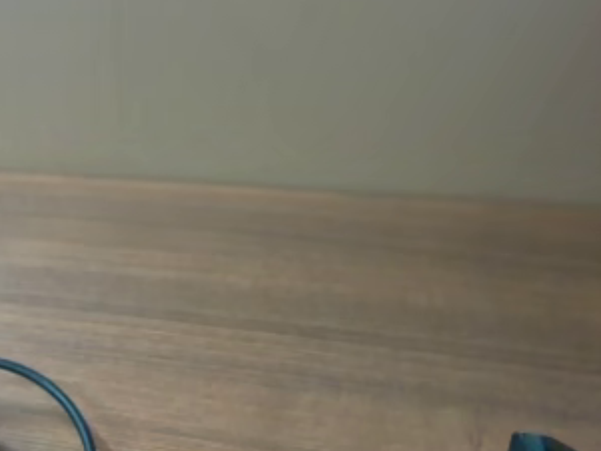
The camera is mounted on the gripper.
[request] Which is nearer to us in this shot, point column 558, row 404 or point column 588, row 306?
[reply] point column 558, row 404
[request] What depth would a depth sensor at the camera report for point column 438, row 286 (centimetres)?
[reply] 48.4
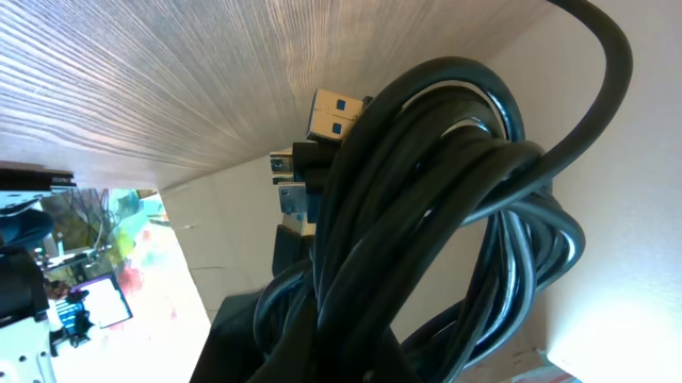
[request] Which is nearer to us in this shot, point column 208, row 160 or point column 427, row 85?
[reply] point column 427, row 85
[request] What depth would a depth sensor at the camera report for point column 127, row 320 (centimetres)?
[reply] 221.7
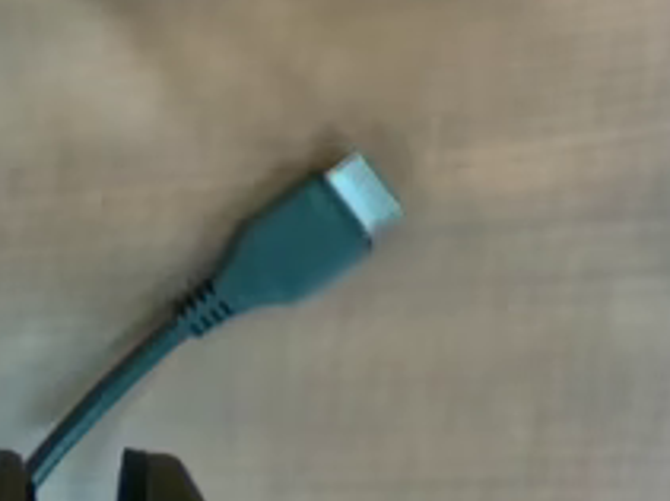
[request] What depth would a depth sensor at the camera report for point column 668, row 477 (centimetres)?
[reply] 23.4
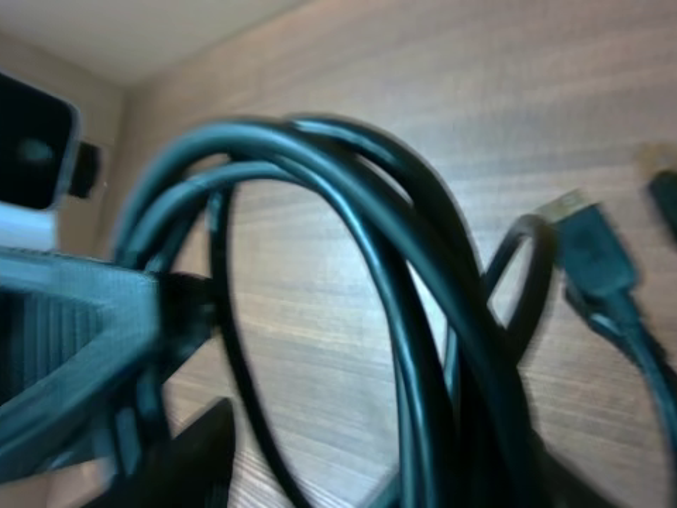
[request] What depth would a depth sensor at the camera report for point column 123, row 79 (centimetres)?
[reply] 81.7
